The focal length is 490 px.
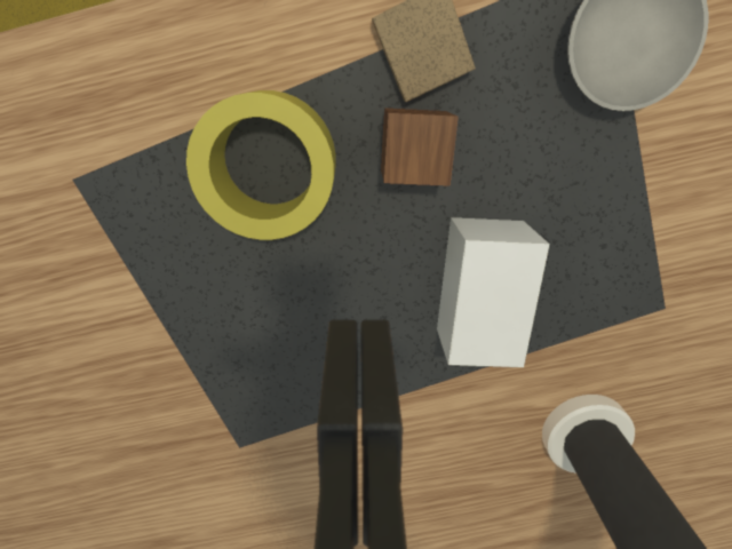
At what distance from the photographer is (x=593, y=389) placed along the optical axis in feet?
1.652

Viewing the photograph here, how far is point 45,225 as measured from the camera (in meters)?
0.424

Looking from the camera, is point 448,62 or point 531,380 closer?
point 448,62

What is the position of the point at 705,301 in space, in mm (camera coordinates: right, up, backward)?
(324, -26, -467)

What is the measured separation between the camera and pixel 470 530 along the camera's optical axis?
578 millimetres

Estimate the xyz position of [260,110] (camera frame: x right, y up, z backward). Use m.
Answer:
(-0.075, 0.116, -0.346)

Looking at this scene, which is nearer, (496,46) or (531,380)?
(496,46)

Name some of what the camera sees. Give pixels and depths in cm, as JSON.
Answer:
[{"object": "box", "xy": [423, 45], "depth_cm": 35.7}, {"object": "bowl", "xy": [635, 48], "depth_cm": 37.6}, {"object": "cube", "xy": [418, 146], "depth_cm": 35.6}]

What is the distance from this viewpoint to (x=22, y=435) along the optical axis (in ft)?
1.675

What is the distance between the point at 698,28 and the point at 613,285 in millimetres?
216

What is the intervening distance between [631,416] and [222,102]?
19.75 inches

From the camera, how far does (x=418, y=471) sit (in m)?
0.541

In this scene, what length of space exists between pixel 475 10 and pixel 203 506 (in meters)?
0.565

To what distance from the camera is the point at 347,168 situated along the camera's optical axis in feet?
1.347

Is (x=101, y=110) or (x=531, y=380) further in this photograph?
(x=531, y=380)

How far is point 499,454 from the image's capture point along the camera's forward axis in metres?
0.534

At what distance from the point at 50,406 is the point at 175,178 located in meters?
0.282

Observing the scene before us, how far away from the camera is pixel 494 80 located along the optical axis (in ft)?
1.267
